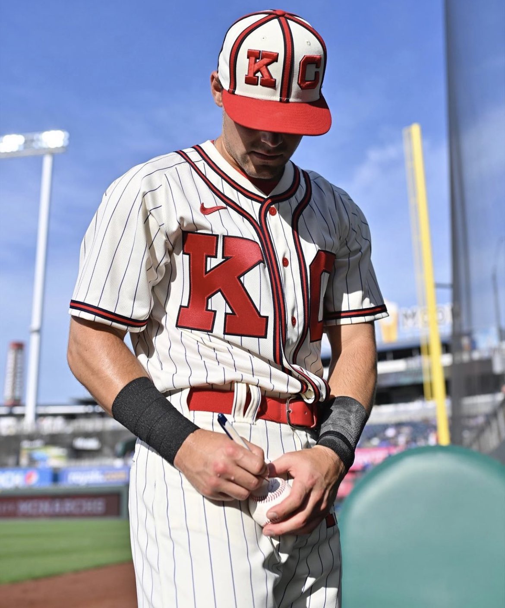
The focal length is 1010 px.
[request] How wide should I open the fingers to get around the baseball cap near 275,74? I need it in meters. Leave out the unit.
[reply] 0.18
[request] How wide should I open the fingers to get around the black wristband near 152,418? I need it in meters. Leave out the unit.
[reply] 0.07
[request] Tell me the actual length of the black wristband near 152,418. I need it in meters. Leave out the unit.
[reply] 0.12
[request] How long would the baseball near 267,498 be if I held it up to a ruler? I need it in meters. Leave out the unit.
[reply] 0.07
[request] i need the depth for the blue and silver pen near 231,431
I need it in meters. Leave out the unit.
[reply] 1.47
[request] Based on this photo, what's the distance between the baseball cap near 275,74 and the blue and silver pen near 231,431? I need it in meters. Leave out the unit.
[reply] 0.57
[request] How far off is the black wristband near 152,418 from the baseball near 267,498? I need it in meters. Leave out the unit.
[reply] 0.21
